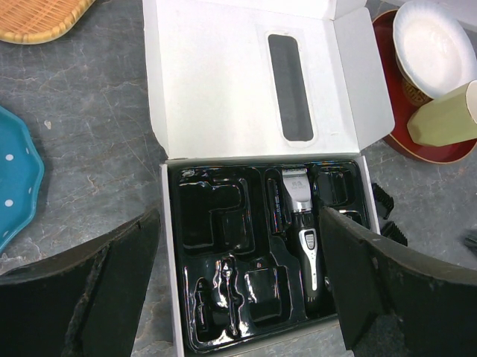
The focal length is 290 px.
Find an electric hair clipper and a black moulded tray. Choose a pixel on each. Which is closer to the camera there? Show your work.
Electric hair clipper: at (303, 238), depth ≈ 35.9 cm
Black moulded tray: at (239, 278), depth ≈ 32.4 cm
Comparison: 32.4 < 35.9
Closer to the camera: black moulded tray
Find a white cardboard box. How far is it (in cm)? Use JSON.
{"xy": [214, 103], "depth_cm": 34.1}
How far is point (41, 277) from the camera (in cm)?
6.7
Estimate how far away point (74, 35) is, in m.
0.360
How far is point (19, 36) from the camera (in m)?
0.321
